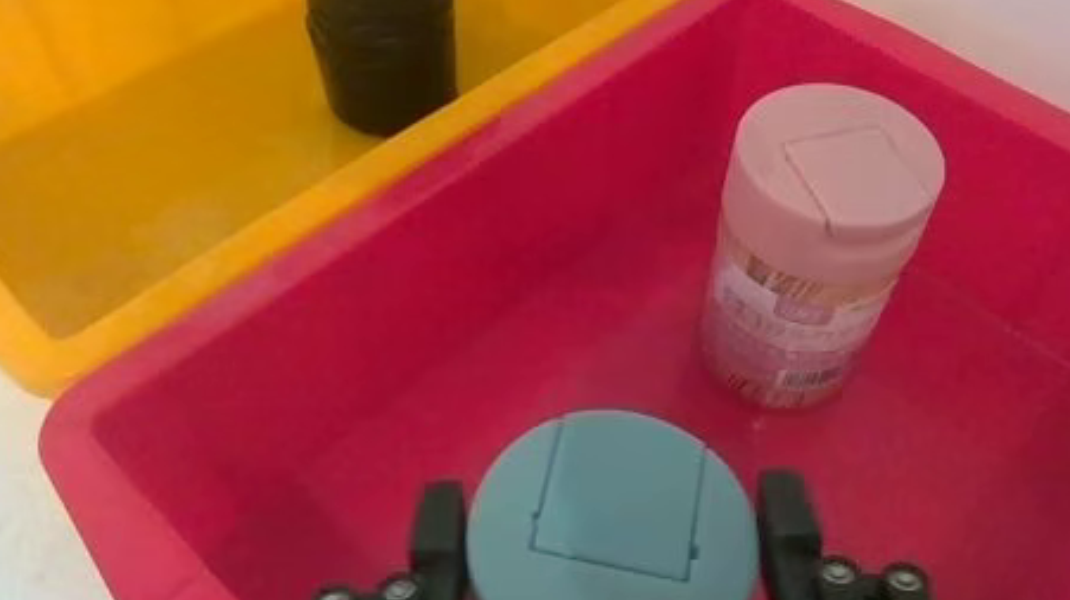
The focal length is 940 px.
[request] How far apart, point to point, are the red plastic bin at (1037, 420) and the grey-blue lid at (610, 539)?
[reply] Approximately 0.166m.
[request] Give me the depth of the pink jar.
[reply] Approximately 0.211m.
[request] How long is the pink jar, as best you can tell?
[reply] Approximately 0.086m.
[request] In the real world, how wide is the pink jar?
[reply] Approximately 0.045m.
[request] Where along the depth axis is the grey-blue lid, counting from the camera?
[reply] Approximately 0.159m.
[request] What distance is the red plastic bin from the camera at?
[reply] Approximately 0.266m.
